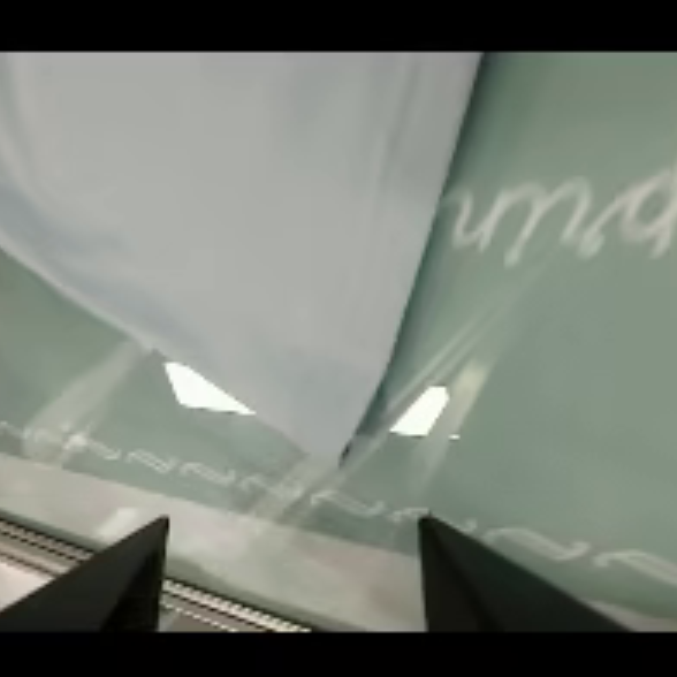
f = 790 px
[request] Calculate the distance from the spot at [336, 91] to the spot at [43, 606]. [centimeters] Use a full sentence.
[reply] In the real scene, the spot at [336, 91] and the spot at [43, 606] are separated by 15.0 centimeters, point to point.
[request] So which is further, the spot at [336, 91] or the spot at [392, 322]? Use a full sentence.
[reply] Comparing the spot at [392, 322] and the spot at [336, 91], the more distant object is the spot at [392, 322].
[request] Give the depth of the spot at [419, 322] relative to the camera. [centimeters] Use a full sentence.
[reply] The spot at [419, 322] appears at a camera distance of 24.6 centimeters.
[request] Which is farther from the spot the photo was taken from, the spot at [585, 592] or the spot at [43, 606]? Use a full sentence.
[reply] Between the spot at [585, 592] and the spot at [43, 606], the object deeper in the scene is the spot at [585, 592].
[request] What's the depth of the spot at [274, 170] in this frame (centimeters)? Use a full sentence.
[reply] Judging by eye, the spot at [274, 170] is 24.4 centimeters from the camera.
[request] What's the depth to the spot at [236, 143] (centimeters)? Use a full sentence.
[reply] The spot at [236, 143] lies at roughly 24.6 centimeters from the camera.
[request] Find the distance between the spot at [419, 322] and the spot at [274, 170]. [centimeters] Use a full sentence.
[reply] Measured in 3D, the distance from the spot at [419, 322] to the spot at [274, 170] is 6.4 centimeters.
